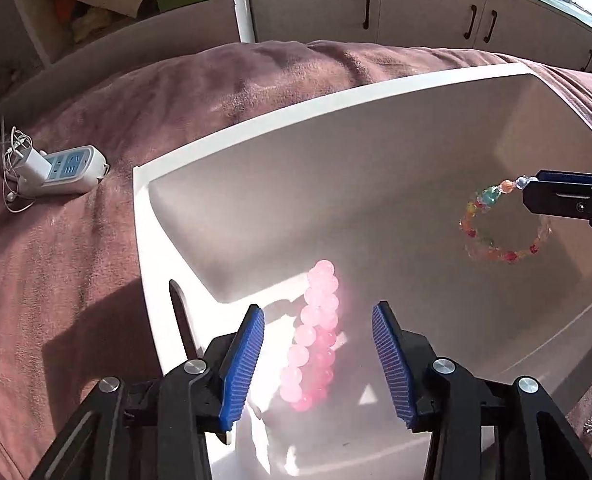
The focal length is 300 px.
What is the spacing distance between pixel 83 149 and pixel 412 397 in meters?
0.38

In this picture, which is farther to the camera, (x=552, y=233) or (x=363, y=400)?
(x=552, y=233)

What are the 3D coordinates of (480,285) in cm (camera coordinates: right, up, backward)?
(13.1, -3.3, -18.1)

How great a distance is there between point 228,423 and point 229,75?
1.133ft

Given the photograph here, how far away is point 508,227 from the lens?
0.20m

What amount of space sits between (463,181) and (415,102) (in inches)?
4.40

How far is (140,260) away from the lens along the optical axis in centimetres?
10.9

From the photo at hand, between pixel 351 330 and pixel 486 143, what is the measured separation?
19.4cm

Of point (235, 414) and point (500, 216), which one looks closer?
point (235, 414)

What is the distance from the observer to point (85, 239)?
23.0 cm

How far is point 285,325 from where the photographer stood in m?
0.19

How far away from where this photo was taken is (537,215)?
0.654ft

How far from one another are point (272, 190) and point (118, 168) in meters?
0.20

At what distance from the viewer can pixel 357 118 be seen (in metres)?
0.14

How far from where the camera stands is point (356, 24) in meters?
0.67

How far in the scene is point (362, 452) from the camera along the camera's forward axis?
144 mm

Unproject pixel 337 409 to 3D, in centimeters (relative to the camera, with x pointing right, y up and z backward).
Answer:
(2.4, -10.5, -16.1)

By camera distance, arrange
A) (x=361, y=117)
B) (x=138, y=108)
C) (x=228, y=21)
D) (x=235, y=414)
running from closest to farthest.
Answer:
(x=235, y=414) < (x=361, y=117) < (x=138, y=108) < (x=228, y=21)

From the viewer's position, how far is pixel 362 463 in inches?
5.48

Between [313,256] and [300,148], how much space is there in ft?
0.28

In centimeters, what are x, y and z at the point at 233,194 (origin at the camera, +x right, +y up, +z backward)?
(-3.3, 2.4, -15.6)

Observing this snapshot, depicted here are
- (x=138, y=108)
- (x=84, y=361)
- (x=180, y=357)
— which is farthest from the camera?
(x=138, y=108)

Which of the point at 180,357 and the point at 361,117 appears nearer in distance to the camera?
the point at 180,357
